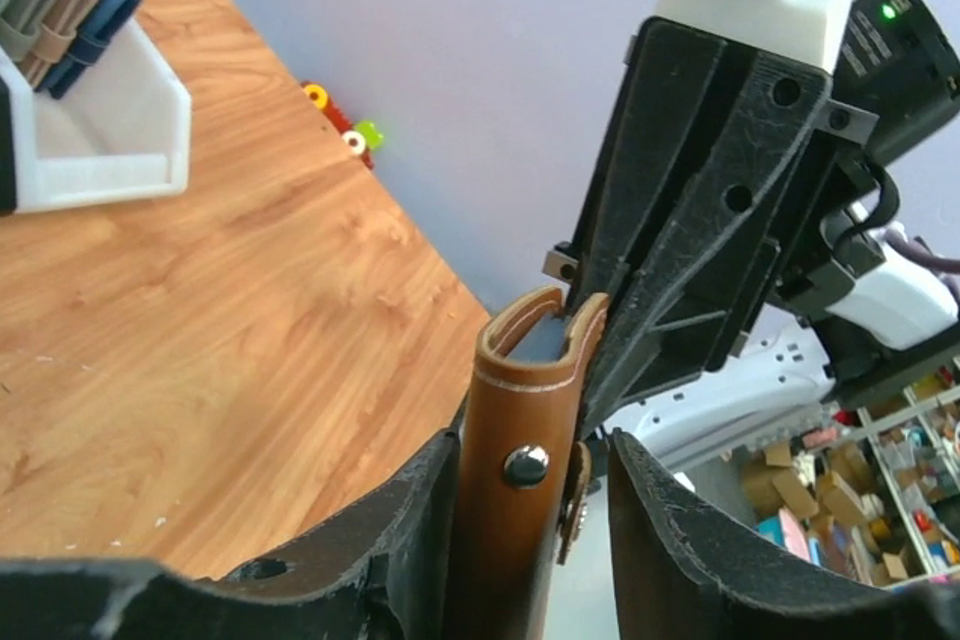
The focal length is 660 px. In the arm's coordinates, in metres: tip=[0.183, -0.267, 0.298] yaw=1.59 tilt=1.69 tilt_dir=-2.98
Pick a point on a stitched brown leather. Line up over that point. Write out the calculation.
Stitched brown leather: at (523, 397)
Going straight down, the gripper lands: below the image
Error right in the image ≈ -0.031 m
Error up in the image ≈ -0.027 m, after correcting for the viewing angle (in raw pixels, the point is above the landing spot)
Image right, in the arm's axes = (cos(yaw), sin(yaw)) = (cos(1.59), sin(1.59)) = (-0.019, 1.000)
Image up, in the arm's axes = (-sin(yaw), cos(yaw)) = (-1.000, -0.019)
Move = error right × image right + error up × image up = -0.031 × (-0.019, 1.000) + (-0.027) × (-1.000, -0.019) = (0.028, -0.030) m
New position = tip + move = (0.183, -0.267) + (0.028, -0.030) = (0.211, -0.297) m
Length of the move = √(0.028² + (-0.030)²) = 0.041 m
Already lined up (within 0.02 m)? 0.041 ≥ 0.02, so no
